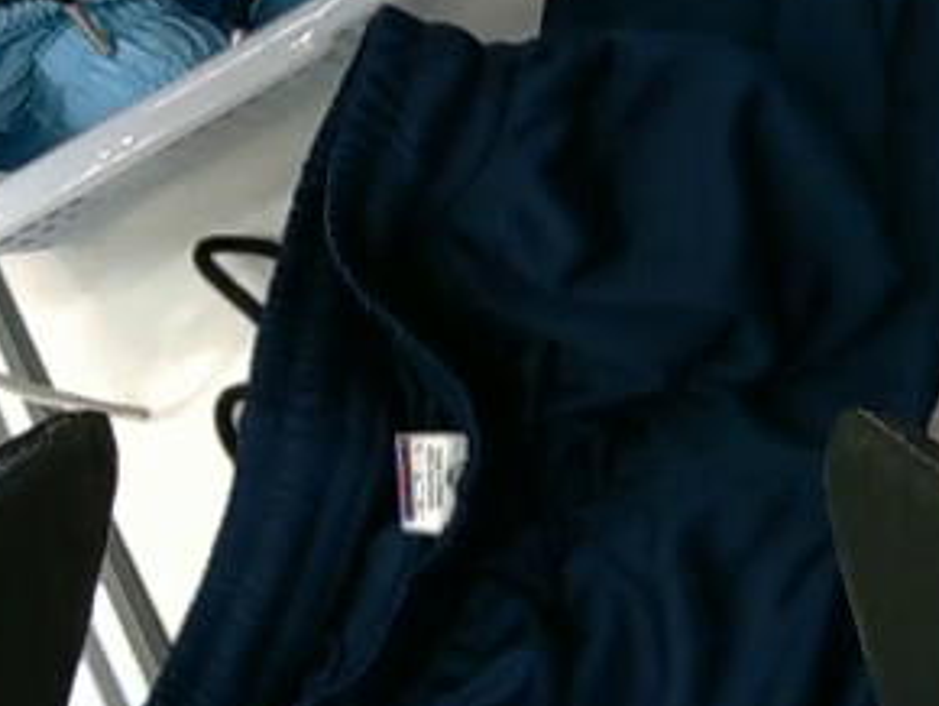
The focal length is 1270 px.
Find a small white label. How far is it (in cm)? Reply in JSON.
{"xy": [429, 455], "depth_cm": 40.6}
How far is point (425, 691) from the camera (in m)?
0.390
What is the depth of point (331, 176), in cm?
37.2
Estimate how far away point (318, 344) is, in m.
0.413
